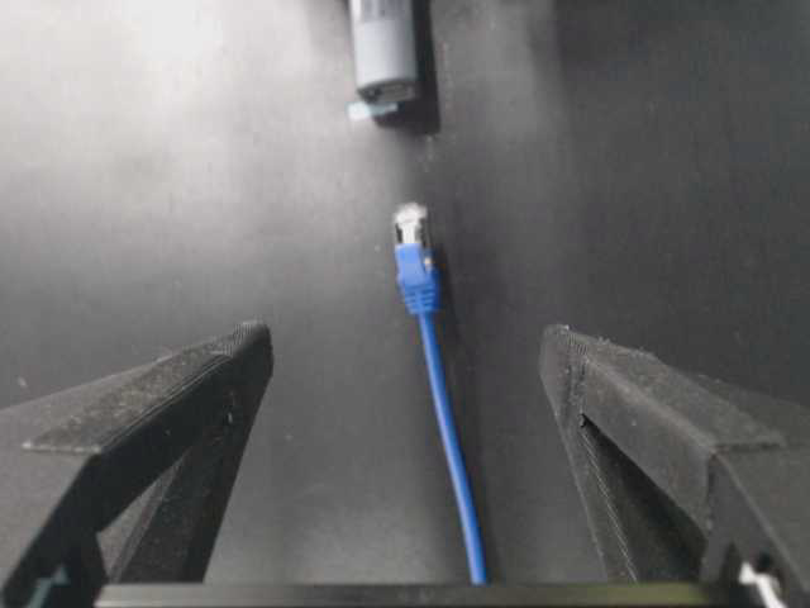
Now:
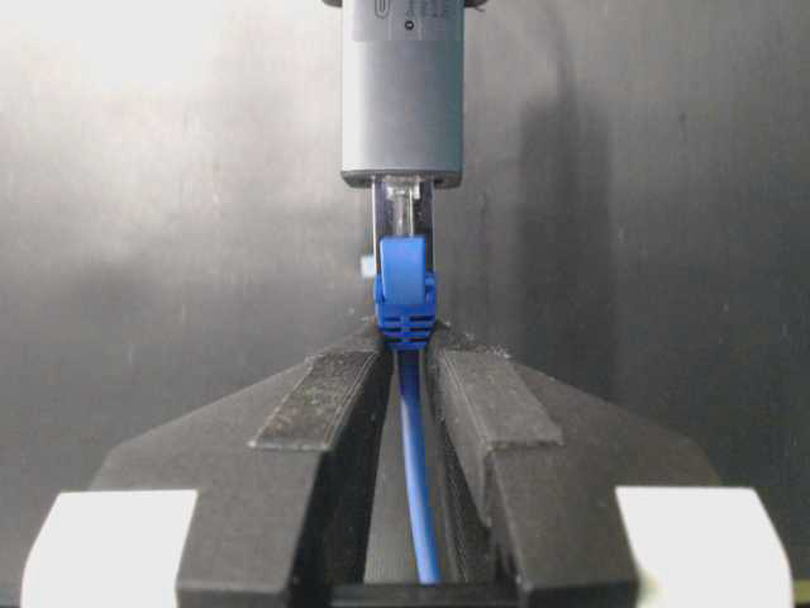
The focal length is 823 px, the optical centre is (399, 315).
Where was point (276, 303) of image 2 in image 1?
[283, 154]
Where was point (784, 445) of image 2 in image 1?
[709, 207]
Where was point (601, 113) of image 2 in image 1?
out of view
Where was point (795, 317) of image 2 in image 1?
[708, 104]
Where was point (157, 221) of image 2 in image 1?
[182, 105]
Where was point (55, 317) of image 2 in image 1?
[109, 190]
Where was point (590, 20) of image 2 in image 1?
out of view
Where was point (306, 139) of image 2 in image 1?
[294, 24]
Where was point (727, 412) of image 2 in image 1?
[659, 188]
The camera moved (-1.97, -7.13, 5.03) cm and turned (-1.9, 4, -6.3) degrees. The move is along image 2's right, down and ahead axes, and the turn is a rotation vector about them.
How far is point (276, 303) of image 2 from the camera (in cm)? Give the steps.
Same point in image 1: (283, 154)
Lens distortion: small
Without the rotation = (283, 154) rotated by (1.9, -4, 6.3) degrees = (243, 108)
Disparity in y = 108 - 303 = -195 px
Pixels from centre = 108 - 315 = -207 px
Depth = (focal length * move down - pixels from centre * move ahead) / disparity = (823 * (-7.13) - (-207) * 5.03) / (-195) = (-5867.99 - (-1041.21)) / (-195) = -4826.78 / (-195) = 24.8 cm
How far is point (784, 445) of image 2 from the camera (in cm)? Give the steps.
Same point in image 1: (709, 207)
Lens distortion: small
Without the rotation = (709, 207) rotated by (1.9, -4, 6.3) degrees = (657, 213)
Disparity in y = 213 - 445 = -232 px
Pixels from centre = 213 - 315 = -102 px
Depth = (focal length * move down - pixels from centre * move ahead) / disparity = (823 * (-7.13) - (-102) * 5.03) / (-232) = (-5867.99 - (-513.06)) / (-232) = -5354.93 / (-232) = 23.1 cm
